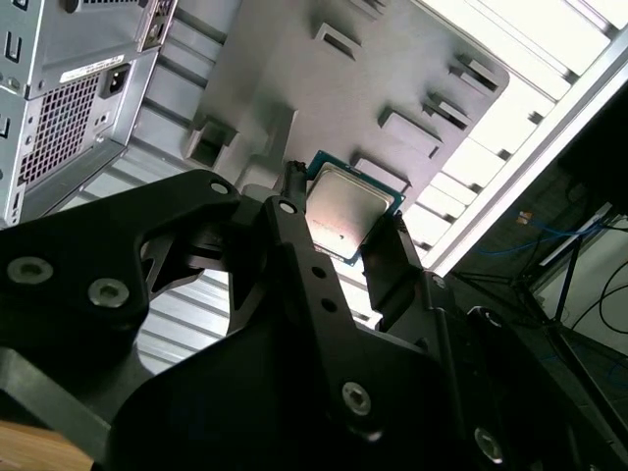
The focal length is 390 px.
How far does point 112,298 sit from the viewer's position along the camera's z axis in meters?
0.065

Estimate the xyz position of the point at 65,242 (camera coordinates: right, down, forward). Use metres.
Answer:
(-0.045, 0.002, 0.070)

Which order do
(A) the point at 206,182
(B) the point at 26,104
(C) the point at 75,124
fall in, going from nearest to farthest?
(A) the point at 206,182 → (B) the point at 26,104 → (C) the point at 75,124

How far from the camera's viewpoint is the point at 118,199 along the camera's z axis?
0.087 metres

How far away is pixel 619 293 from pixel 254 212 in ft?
5.434

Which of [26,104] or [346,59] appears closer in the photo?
[26,104]

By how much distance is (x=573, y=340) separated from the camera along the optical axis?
4.903ft

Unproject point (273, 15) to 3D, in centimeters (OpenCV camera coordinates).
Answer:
(-3.1, -16.8, 29.7)

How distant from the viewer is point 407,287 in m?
0.124

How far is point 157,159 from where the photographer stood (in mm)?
367

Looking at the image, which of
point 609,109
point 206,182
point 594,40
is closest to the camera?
point 206,182

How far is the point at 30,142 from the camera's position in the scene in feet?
0.617

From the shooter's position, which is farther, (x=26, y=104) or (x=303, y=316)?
(x=26, y=104)

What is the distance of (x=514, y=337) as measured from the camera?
0.356 ft

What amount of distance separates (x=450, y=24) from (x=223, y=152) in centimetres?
20.7

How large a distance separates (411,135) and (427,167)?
0.040 metres

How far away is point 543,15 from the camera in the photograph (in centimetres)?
29.8

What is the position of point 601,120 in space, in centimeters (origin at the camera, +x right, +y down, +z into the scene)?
(87.2, -34.3, 116.3)

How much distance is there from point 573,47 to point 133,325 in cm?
38.2

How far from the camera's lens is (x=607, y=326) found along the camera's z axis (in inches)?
56.27

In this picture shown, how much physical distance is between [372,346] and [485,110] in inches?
12.27

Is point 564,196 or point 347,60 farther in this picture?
point 564,196

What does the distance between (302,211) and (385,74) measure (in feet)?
0.808
